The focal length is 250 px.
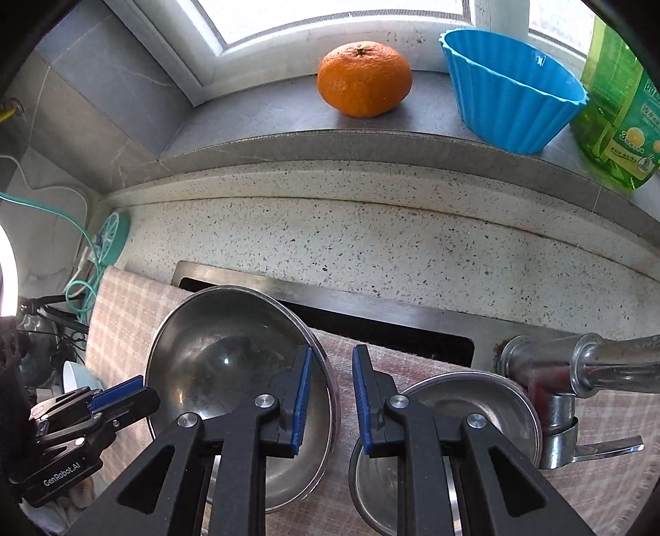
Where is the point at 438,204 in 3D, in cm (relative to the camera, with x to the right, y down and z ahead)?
(9.9, -7.6, 21.2)

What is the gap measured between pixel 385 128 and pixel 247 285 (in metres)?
0.20

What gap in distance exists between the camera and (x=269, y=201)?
0.28 metres

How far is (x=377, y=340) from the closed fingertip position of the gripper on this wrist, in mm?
90

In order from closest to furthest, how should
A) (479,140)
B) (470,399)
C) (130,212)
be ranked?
(470,399) < (479,140) < (130,212)

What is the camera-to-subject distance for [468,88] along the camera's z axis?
11.0 cm

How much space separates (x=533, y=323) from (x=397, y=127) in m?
0.20

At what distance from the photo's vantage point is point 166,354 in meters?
0.15

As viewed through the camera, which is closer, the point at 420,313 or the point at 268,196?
the point at 420,313

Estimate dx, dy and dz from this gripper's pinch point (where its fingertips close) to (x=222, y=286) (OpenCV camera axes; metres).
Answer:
(-0.067, -0.036, 0.015)

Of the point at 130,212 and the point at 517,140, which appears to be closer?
the point at 517,140

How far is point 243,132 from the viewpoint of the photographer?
0.21 meters

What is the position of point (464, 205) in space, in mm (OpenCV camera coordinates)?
(121, -73, 201)

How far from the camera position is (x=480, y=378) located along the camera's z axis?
4.27 inches

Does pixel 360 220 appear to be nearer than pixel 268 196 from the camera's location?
Yes

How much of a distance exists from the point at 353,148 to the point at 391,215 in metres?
0.08

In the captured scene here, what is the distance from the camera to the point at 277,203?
0.28 meters

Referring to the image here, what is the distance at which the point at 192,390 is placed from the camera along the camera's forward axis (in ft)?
0.52

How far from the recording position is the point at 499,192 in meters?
0.17

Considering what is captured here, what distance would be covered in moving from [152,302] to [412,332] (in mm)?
290

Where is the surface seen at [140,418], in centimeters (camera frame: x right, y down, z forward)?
(-12.7, 8.7, 11.6)

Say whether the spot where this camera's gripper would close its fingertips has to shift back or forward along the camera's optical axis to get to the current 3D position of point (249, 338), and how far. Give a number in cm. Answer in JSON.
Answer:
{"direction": "forward", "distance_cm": 2.9}

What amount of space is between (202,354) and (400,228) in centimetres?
20.2

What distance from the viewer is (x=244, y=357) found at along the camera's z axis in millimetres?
160

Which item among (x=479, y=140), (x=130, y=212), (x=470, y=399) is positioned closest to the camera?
(x=470, y=399)

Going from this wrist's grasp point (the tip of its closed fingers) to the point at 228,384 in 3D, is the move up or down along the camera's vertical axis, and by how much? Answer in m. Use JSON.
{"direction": "down", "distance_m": 0.032}

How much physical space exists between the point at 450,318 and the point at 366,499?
15.3 cm
